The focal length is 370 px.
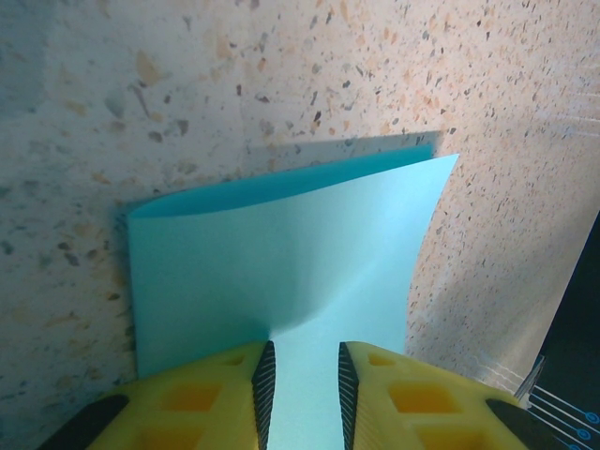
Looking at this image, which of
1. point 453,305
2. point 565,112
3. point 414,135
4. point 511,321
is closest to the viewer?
point 414,135

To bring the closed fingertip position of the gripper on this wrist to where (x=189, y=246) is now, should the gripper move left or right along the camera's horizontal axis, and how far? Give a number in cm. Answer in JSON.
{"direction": "left", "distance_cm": 2.1}

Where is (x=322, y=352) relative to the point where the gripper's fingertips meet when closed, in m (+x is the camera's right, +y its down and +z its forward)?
(0.005, 0.005, 0.017)

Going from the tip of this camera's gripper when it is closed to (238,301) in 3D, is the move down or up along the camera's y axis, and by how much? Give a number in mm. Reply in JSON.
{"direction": "up", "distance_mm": 18}

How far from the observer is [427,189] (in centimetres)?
12.2

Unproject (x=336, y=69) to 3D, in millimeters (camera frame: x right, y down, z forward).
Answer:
(8, -33, 78)

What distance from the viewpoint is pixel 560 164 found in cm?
24.1

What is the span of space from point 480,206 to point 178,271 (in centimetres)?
14.4

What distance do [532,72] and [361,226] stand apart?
118mm

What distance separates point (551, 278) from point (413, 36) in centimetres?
39.5

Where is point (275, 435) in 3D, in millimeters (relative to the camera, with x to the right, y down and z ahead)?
(-7, 63, 109)

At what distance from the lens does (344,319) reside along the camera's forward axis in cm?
11.3

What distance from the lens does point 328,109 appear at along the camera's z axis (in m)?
0.08

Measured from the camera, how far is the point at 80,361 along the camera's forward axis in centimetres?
6.1

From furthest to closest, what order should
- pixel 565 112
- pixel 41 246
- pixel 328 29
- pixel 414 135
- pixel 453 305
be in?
pixel 565 112, pixel 453 305, pixel 414 135, pixel 328 29, pixel 41 246

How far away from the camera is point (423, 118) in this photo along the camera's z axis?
0.352 ft

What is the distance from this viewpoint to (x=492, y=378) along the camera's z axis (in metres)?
0.34

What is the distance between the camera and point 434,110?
0.360 ft

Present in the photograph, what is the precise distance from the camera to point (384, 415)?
0.06 metres

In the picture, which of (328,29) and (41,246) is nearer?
(41,246)

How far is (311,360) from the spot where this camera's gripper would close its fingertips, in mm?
16

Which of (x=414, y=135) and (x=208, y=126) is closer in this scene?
(x=208, y=126)

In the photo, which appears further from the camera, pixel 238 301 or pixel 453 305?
pixel 453 305

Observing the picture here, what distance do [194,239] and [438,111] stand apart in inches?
3.36

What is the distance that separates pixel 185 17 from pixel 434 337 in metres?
0.18

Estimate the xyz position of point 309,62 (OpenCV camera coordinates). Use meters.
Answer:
(0.002, -0.032, 0.072)
